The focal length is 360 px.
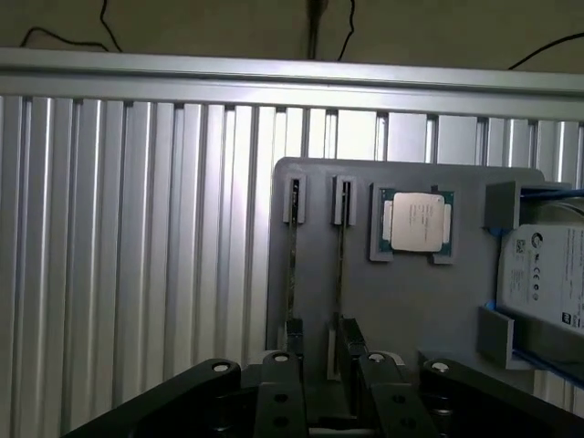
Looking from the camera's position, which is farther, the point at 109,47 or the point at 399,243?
the point at 109,47

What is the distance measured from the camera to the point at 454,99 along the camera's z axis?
28.0 cm

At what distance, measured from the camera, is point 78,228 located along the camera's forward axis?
11.13 inches

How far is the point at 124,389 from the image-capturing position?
0.282m

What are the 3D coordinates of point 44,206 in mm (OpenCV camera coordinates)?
(-196, -13, 283)

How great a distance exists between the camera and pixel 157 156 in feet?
0.926

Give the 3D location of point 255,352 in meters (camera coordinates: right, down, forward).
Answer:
(-0.028, 0.102, 0.281)

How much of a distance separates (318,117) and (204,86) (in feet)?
0.305

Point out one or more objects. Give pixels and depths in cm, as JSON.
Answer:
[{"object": "CPU", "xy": [417, 222], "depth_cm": 25.9}, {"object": "ram", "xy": [339, 265], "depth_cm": 26.9}, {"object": "gray holder plate", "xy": [401, 311], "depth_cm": 27.3}, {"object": "hard drive", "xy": [543, 273], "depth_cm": 22.0}]

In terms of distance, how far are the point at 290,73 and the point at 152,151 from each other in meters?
0.124

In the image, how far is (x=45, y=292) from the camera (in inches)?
11.13

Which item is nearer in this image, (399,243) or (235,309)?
(399,243)

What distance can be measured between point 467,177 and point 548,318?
0.111 meters

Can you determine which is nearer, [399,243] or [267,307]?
[399,243]

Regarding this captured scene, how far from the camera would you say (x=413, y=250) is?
25.9cm

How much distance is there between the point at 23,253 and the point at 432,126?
340 mm

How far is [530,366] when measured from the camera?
0.768 feet

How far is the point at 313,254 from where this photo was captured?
0.273 meters
